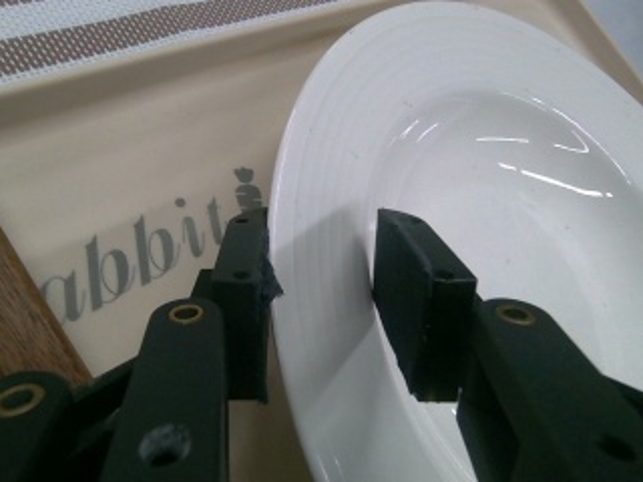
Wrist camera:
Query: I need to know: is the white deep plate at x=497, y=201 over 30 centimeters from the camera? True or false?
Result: False
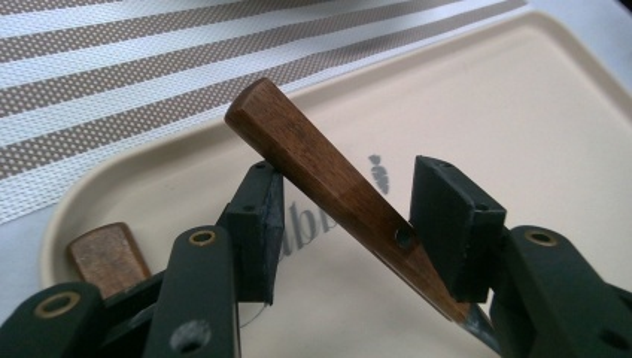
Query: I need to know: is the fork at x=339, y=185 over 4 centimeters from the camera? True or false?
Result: True
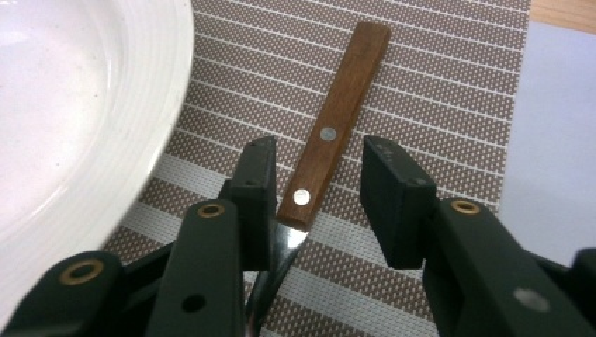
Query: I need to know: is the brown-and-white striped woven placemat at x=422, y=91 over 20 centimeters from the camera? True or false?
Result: False
